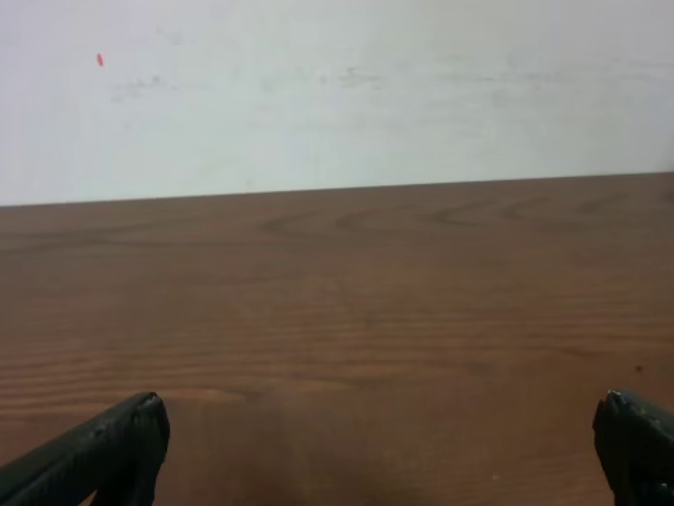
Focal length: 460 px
### Depth estimate for pixel [163, 279], please.
a. 21 centimetres
b. 45 centimetres
b.

### Estimate the true distance between pixel [277, 113] and pixel [287, 284].
a. 8 centimetres
b. 24 centimetres
c. 17 centimetres
d. 12 centimetres
b.

### Pixel [277, 113] closer than pixel [235, 447]?
a. No
b. Yes
a.

### What is the depth value of pixel [287, 284]?
a. 94 centimetres
b. 43 centimetres
c. 64 centimetres
b.

### Depth of pixel [334, 300] from the viewer?
a. 87 centimetres
b. 41 centimetres
b.

### What is the direct line distance between pixel [235, 447] and pixel [409, 148]?
a. 63 centimetres
b. 30 centimetres
c. 44 centimetres
c.

